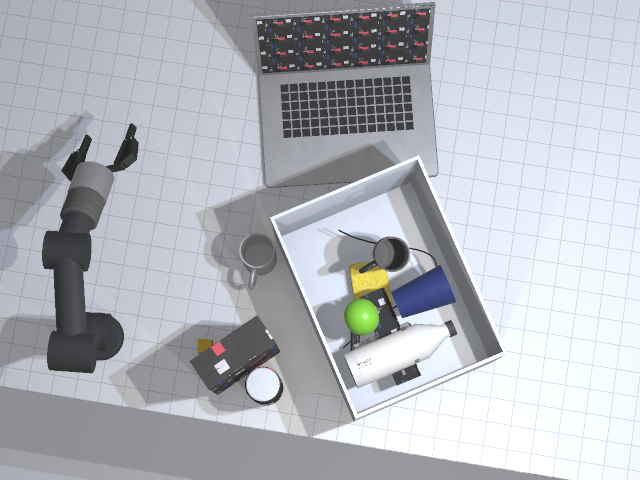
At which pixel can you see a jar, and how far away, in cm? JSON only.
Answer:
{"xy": [264, 386], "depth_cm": 258.7}

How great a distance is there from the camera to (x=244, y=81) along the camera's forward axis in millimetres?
2831

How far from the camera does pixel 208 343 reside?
8.928 feet

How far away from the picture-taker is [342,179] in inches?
109.68

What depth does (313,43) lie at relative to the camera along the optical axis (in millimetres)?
2722

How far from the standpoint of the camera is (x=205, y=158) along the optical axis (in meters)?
2.807

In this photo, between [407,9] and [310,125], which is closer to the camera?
[407,9]

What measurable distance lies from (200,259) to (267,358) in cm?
24.8

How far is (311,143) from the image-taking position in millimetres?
2798

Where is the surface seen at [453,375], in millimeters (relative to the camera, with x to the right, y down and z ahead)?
(242, 245, 2515)

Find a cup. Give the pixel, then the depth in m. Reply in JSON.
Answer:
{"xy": [424, 293], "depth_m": 2.588}

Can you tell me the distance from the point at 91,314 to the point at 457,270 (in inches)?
27.52

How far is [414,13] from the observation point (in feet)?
8.684

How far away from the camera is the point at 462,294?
2728 millimetres

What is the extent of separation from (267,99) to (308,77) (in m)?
0.095

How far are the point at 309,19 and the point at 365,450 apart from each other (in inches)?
47.03

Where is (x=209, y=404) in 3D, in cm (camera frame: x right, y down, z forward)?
(-21.7, 32.3, 273.0)

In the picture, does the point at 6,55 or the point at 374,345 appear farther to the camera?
the point at 6,55

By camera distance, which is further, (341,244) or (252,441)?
(252,441)
